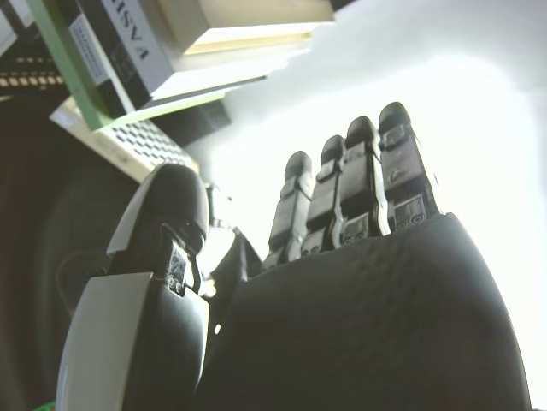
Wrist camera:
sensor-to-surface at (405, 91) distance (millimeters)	404
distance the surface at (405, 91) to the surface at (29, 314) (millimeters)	1009
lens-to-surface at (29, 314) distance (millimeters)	721
